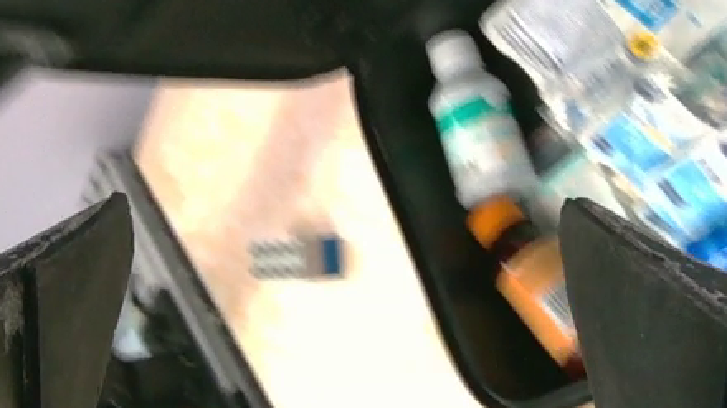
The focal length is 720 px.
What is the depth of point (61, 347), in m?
0.110
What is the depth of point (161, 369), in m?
0.661
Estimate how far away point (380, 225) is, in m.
0.517
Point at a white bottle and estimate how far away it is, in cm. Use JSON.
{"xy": [483, 137], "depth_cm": 38.5}
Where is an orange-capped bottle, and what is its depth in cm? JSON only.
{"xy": [531, 283], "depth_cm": 35.2}
